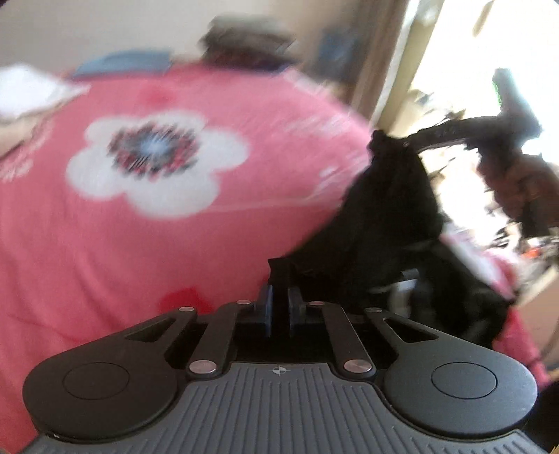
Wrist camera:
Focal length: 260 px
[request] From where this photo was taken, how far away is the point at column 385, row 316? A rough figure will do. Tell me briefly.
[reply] Looks like 8 cm.
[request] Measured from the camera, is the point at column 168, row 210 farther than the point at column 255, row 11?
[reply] nope
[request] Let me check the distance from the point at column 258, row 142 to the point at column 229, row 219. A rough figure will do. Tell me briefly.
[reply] About 16 cm, straight-line.
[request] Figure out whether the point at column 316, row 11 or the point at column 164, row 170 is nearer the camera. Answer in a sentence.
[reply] The point at column 164, row 170 is in front.
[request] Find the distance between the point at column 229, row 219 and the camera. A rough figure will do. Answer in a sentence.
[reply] The point at column 229, row 219 sits about 27 cm away.
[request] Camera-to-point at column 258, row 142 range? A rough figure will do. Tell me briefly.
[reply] About 38 cm.
